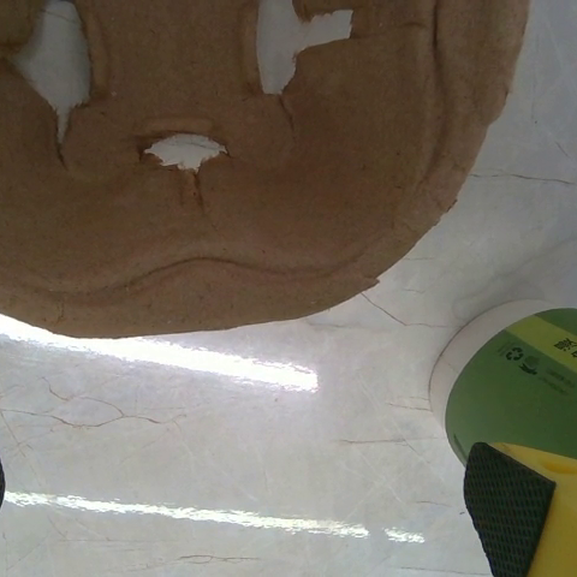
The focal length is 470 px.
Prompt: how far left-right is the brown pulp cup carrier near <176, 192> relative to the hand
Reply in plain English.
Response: About 1.3 centimeters left.

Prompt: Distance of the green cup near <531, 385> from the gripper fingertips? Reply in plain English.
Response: The green cup near <531, 385> is 9.0 centimeters away.

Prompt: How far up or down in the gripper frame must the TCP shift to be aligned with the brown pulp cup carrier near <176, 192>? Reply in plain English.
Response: Looks like 4.6 centimeters up.

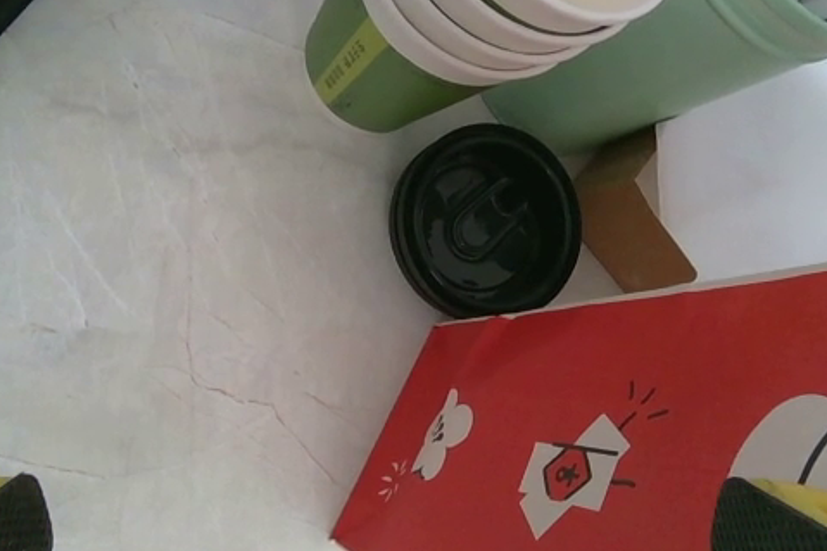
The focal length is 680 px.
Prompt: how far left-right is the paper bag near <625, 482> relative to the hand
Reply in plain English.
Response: About 6.4 centimeters right.

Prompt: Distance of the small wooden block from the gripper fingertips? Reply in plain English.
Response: The small wooden block is 27.0 centimeters away.

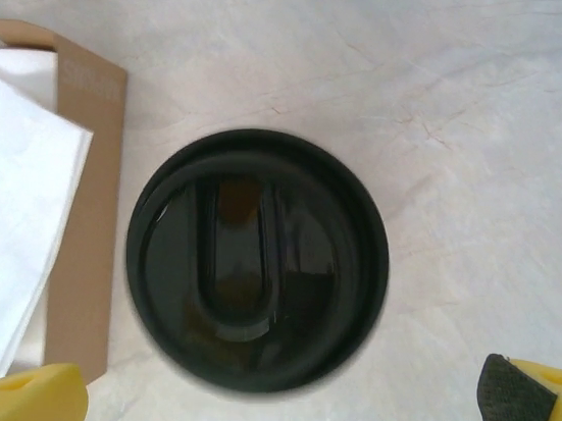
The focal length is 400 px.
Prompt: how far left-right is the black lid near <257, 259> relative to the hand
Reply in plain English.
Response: About 0.8 centimeters left.

